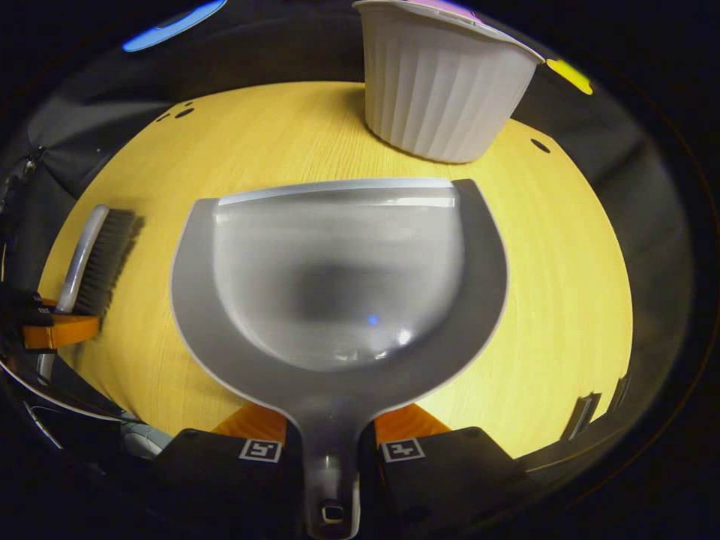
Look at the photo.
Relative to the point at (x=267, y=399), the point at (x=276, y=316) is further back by 0.05 m.
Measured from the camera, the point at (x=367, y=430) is 0.08 m away.
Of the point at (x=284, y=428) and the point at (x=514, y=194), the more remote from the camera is the point at (x=514, y=194).
